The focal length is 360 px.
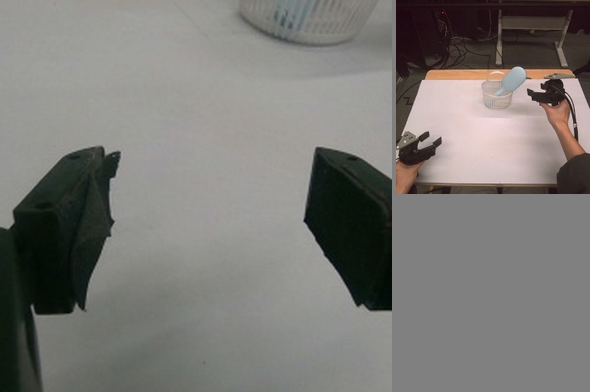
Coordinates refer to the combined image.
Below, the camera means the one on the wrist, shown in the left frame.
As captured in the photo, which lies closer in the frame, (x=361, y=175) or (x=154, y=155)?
(x=361, y=175)

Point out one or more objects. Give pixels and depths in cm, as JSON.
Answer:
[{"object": "basket", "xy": [306, 15], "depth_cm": 29.6}]

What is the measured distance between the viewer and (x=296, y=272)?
16.2 cm

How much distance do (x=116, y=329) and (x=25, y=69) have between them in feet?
0.605

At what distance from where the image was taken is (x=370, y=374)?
137 mm

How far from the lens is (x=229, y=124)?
0.742 ft

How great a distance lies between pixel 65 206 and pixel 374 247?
7.0 centimetres

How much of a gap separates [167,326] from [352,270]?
0.075 m

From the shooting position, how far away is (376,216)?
0.080m

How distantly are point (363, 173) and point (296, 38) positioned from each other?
26.0cm

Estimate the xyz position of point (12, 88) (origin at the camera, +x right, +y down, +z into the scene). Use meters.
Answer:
(-0.112, -0.065, 0.214)

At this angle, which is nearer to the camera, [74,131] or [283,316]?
[283,316]

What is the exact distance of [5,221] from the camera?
154 mm

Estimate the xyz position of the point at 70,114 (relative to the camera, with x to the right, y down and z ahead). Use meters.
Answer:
(-0.074, -0.048, 0.208)

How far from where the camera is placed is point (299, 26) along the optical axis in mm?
303

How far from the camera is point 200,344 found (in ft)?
0.440

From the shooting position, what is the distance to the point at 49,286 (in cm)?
7.8
